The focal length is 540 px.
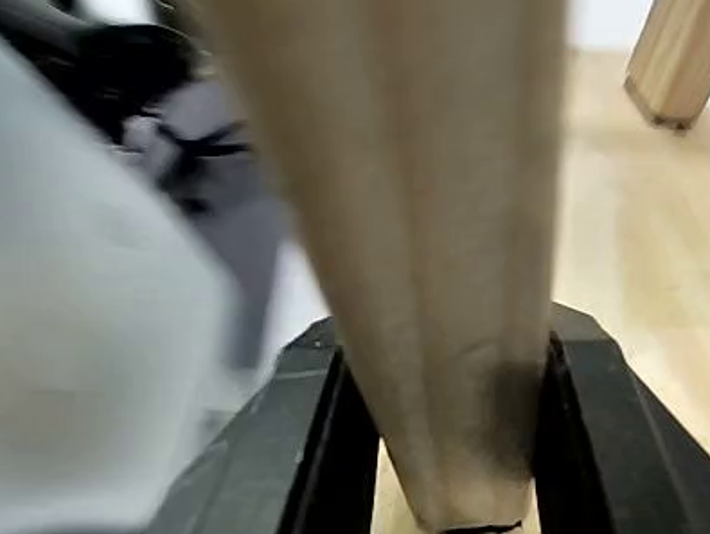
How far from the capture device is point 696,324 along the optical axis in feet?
0.453

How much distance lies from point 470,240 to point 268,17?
2.5 cm

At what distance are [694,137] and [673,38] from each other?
0.043 m

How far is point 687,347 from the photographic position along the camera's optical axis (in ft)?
0.436

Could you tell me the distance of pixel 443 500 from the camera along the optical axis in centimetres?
8.7

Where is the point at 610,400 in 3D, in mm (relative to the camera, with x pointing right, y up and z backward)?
(30, -15, -59)

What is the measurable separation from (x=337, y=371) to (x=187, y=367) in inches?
7.35

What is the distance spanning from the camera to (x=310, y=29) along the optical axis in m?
0.038

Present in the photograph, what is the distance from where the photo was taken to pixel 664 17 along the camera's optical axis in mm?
225

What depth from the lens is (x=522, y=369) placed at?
63mm

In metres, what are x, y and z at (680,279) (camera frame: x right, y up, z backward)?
(0.097, -0.004, -0.151)

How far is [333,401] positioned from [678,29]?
0.767ft

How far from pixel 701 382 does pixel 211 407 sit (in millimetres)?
200

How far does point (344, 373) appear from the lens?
0.071 meters

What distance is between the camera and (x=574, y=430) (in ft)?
0.192

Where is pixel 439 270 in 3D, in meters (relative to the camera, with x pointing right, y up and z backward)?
(0.008, 0.000, -0.052)

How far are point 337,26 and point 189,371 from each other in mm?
223

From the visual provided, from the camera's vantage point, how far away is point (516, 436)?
0.240 ft
